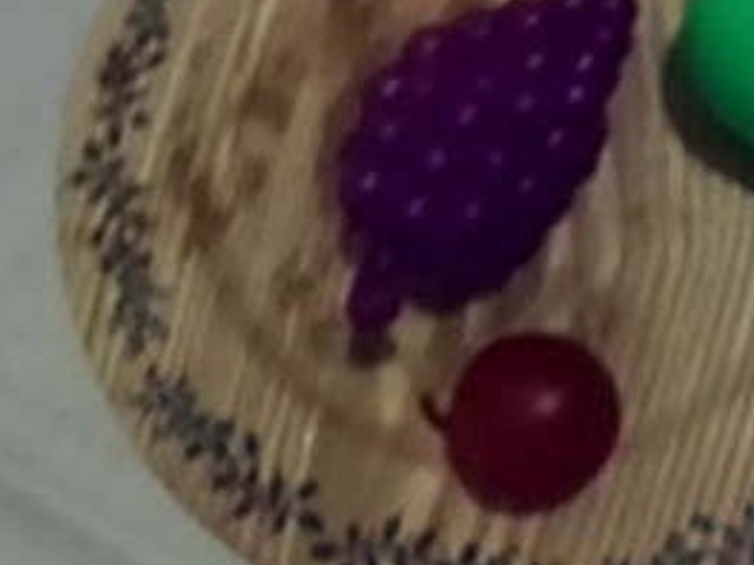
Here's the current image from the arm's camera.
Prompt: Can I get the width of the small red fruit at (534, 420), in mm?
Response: 56 mm

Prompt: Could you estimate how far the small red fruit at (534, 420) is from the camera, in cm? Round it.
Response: 31 cm

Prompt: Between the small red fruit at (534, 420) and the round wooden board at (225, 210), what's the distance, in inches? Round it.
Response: 6 in

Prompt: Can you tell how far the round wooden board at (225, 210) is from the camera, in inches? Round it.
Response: 15 in

